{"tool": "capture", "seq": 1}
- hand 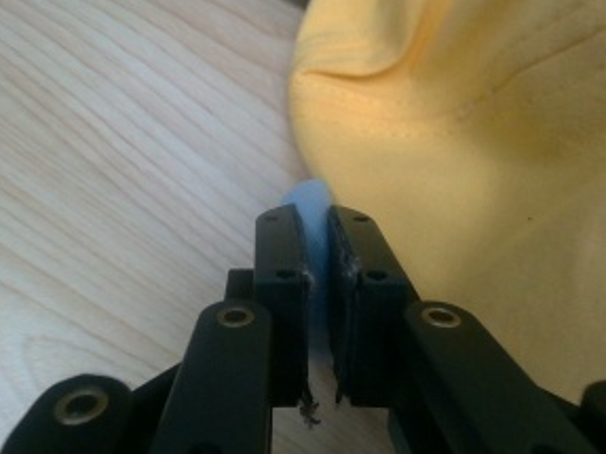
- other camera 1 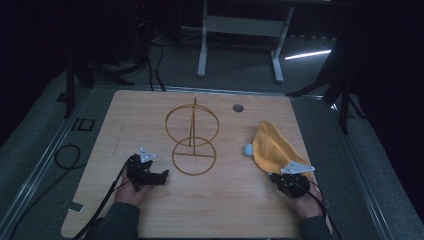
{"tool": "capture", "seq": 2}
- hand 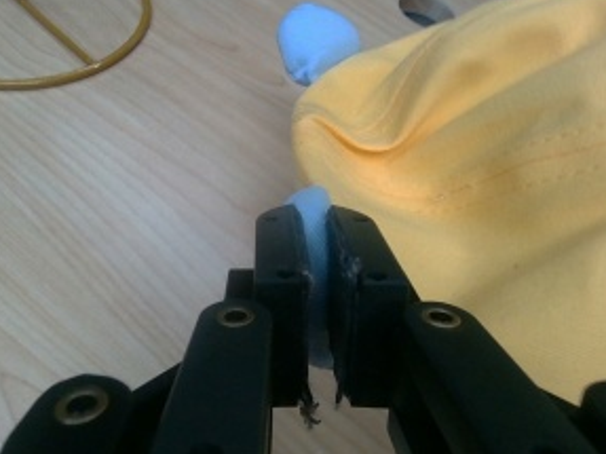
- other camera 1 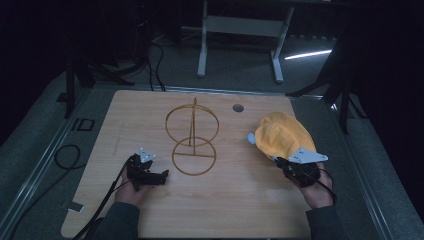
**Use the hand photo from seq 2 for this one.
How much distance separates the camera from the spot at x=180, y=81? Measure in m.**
0.278

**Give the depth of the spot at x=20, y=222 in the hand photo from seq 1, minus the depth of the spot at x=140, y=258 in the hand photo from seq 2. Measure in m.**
-0.086

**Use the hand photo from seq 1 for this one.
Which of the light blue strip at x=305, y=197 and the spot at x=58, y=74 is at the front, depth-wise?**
light blue strip at x=305, y=197

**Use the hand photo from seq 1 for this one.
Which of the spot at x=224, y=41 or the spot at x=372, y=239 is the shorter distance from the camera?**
spot at x=372, y=239

